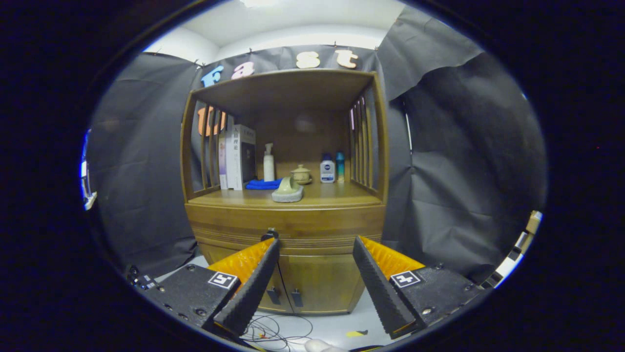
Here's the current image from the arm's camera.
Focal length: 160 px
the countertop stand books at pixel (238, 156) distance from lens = 50.3 cm
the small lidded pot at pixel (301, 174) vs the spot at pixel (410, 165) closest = the small lidded pot at pixel (301, 174)
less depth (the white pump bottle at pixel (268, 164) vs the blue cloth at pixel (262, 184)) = the blue cloth
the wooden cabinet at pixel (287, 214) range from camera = 33.3 cm
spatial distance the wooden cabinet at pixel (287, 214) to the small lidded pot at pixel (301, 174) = 29.2 cm
